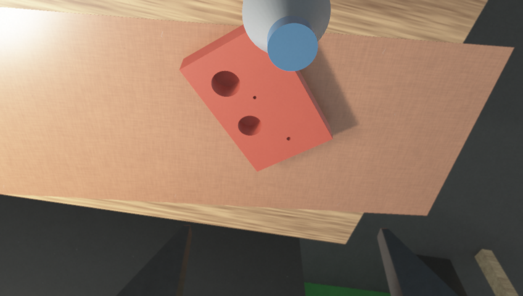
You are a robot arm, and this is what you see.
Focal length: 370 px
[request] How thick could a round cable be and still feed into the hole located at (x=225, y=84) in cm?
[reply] 3.3
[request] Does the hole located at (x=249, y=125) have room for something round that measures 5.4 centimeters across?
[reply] No.
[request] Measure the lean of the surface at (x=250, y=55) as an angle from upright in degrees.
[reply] 90
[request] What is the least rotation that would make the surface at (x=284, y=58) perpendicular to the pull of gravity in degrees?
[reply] 0
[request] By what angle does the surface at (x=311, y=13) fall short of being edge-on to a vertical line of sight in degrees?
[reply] 26
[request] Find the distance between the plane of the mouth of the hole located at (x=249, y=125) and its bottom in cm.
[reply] 2.2
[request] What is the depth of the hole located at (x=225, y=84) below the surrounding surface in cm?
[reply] 2.6
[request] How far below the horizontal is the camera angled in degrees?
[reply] 52
